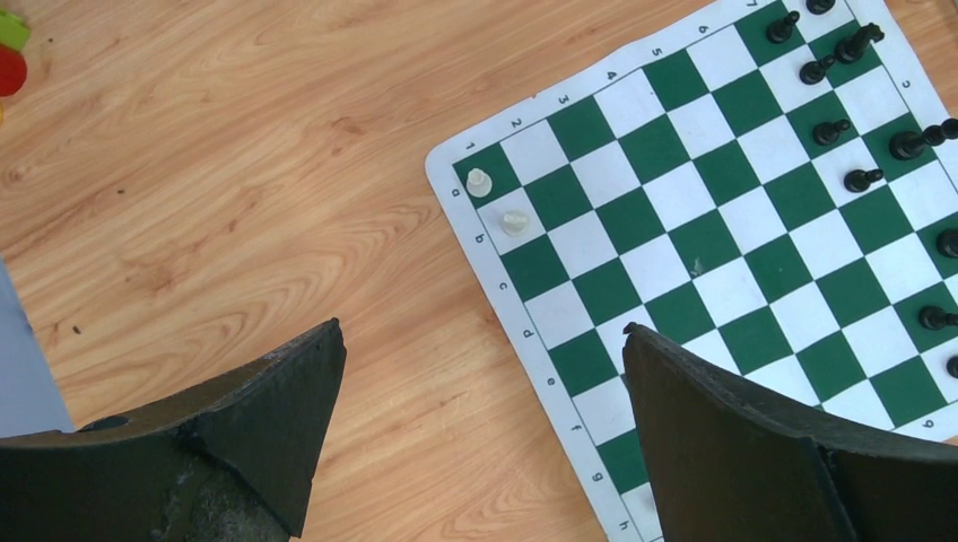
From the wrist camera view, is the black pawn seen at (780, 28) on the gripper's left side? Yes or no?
No
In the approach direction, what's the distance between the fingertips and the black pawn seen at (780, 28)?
10in
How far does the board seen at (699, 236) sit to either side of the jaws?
6in right
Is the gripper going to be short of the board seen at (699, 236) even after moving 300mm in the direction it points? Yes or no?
No
